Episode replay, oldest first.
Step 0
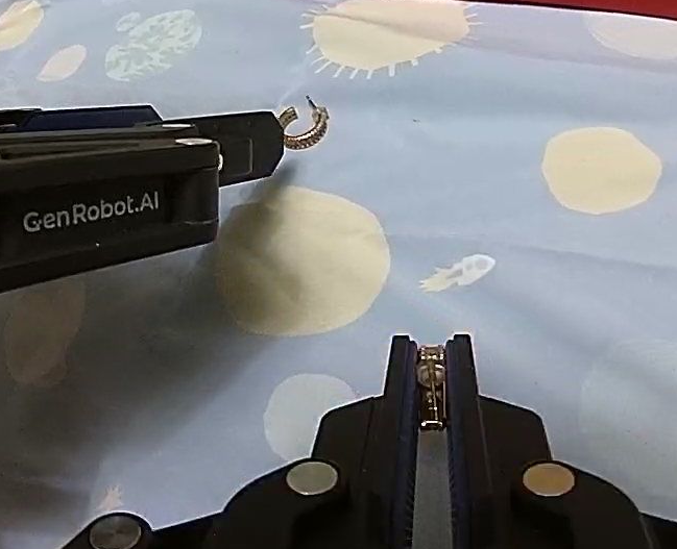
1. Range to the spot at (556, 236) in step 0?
Somewhere near 16.5 cm.
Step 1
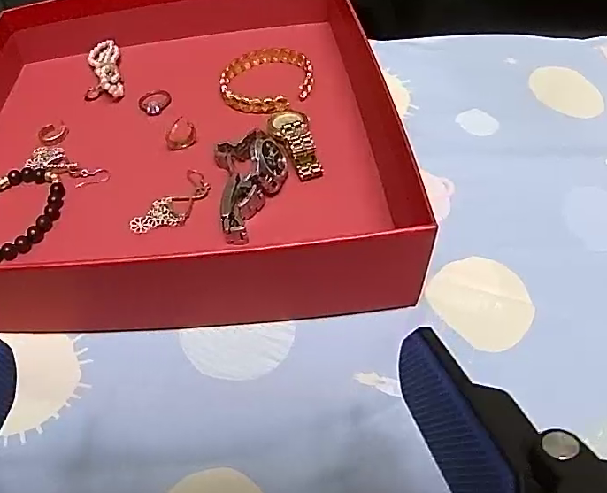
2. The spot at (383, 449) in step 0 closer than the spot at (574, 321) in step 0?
yes
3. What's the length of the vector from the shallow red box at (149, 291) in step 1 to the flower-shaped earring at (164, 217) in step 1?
They're about 6.8 cm apart.
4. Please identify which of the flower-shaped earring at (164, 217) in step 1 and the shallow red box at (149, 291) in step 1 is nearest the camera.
Going with the shallow red box.
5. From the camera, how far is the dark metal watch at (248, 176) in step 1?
It's 25.5 cm away.
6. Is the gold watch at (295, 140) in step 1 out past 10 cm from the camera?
yes
